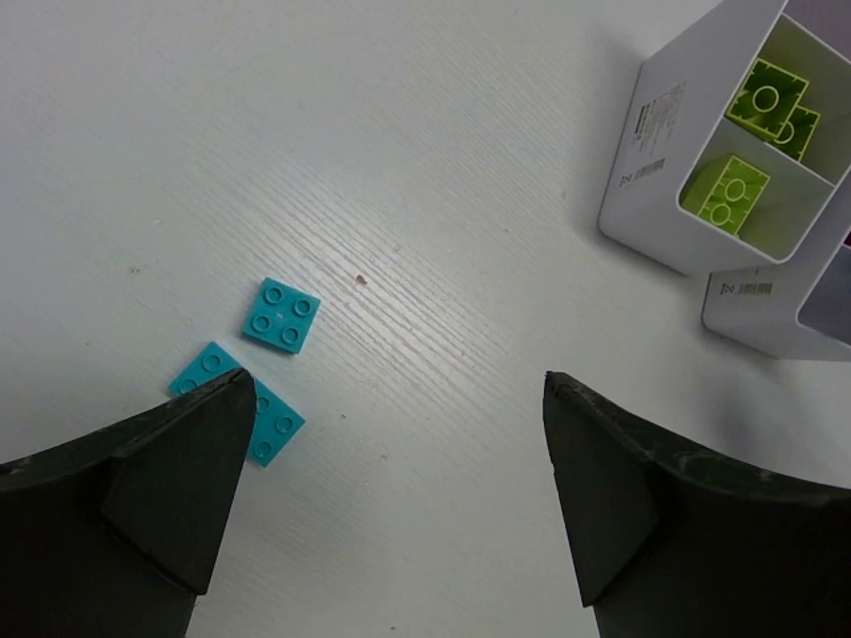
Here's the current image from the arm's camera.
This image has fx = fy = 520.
> Would shifting the cyan lego at (282, 313) to the right, in the camera's view, reduce its clearance from the green brick at (725, 192)?
[1] no [2] yes
[2]
> If the camera were centred on the green brick at (725, 192) and should pan to centre the cyan lego at (282, 313), which pan direction would be an error, right or left?
[1] left [2] right
[2]
